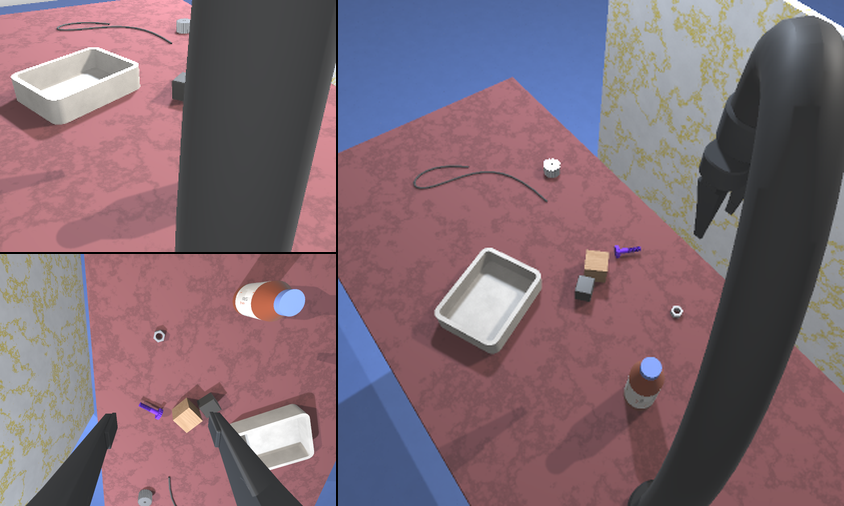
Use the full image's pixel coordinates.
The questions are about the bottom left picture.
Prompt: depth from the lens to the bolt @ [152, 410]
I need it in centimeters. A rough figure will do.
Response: 43

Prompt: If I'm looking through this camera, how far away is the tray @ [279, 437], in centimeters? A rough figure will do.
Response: 48

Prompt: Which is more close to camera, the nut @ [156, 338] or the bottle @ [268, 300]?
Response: bottle

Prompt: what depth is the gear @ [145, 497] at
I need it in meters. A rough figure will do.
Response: 0.52

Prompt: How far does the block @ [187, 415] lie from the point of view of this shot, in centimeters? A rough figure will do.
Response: 41

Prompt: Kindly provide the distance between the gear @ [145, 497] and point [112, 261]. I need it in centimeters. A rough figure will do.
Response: 52

